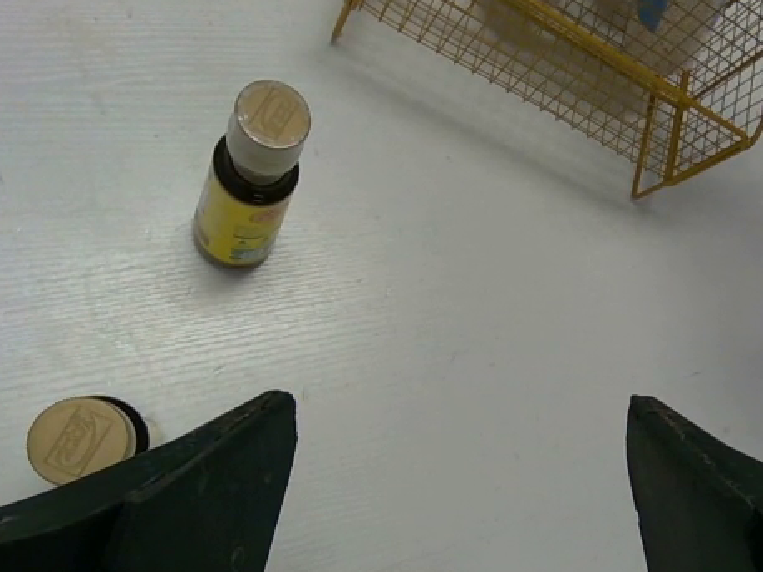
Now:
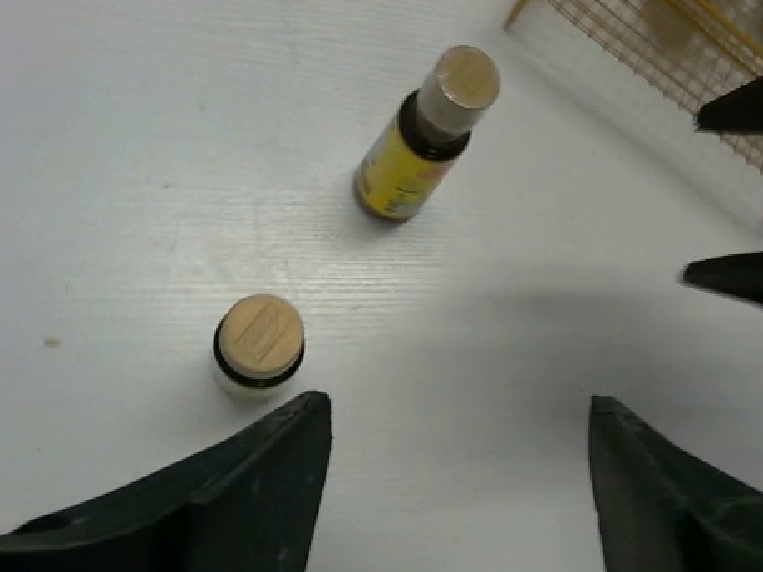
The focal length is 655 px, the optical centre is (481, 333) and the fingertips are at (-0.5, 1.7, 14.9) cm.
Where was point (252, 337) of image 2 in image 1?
[66, 448]
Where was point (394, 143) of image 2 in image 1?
[217, 192]
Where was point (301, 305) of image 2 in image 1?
[157, 376]
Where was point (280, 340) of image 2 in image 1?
[99, 448]
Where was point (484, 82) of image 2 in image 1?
[292, 116]
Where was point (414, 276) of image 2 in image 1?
[279, 322]
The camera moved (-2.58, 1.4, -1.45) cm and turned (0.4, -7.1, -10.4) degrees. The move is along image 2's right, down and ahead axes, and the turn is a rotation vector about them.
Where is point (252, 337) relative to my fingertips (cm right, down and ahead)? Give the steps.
Match in image 1: (66, 448)
Lens distortion: small
With the camera's turn undone = (66, 448) rotated by (-0.4, 7.1, 10.4) degrees = (158, 380)
Parallax in x = 158 - 252 = -94 px
Pixels from centre = 158 - 481 = -323 px
Depth = (focal length × move right - pixels from centre × move ahead) / parallax = (655 × (-2.58) - (-323) × (-1.45)) / (-94) = (-1689.9 - 468.35) / (-94) = -2158.25 / (-94) = 23.0 cm
Right of the camera = (x - centre x) × depth / focal length = (252 - 481) × 23.0 / 655 = -8.0 cm
Down from the camera = (y - centre y) × depth / focal length = (337 - 333) × 23.0 / 655 = 0.1 cm
From the fingertips = (right, down, depth) - fingertips = (-8.0, 0.1, 23.0) - (-0.5, 1.7, 14.9) = (-7.5, -1.6, 8.1) cm
If I closed now, would that point be between the fingertips? no
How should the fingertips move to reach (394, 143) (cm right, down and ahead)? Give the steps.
Match in image 1: (217, 192)
Lens distortion: small
With the camera's turn undone = (217, 192) rotated by (-0.4, 7.1, 10.4) degrees = (335, 166)
Parallax in x = 335 - 394 = -59 px
Pixels from centre = 335 - 481 = -146 px
Depth = (focal length × move right - pixels from centre × move ahead) / parallax = (655 × (-2.58) - (-146) × (-1.45)) / (-59) = (-1689.9 - 211.7) / (-59) = -1901.6 / (-59) = 32.2 cm
Right of the camera = (x - centre x) × depth / focal length = (394 - 481) × 32.2 / 655 = -4.3 cm
Down from the camera = (y - centre y) × depth / focal length = (143 - 333) × 32.2 / 655 = -9.3 cm
From the fingertips = (right, down, depth) - fingertips = (-4.3, -9.3, 32.2) - (-0.5, 1.7, 14.9) = (-3.8, -11.0, 17.3) cm
If I closed now, would that point be between the fingertips? no
